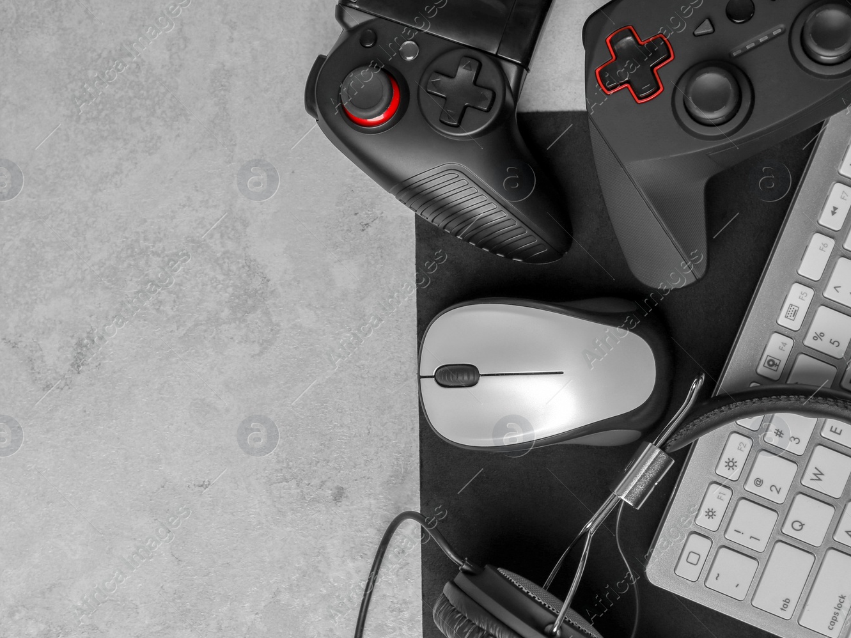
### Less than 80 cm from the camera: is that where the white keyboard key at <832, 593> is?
Yes

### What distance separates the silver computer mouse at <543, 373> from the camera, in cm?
34.1 cm

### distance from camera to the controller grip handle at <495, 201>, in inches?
13.3 in

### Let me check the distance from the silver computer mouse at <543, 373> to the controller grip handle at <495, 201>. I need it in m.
0.068 m

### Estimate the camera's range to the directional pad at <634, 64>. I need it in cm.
31.0 cm

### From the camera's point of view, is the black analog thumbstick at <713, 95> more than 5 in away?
Yes

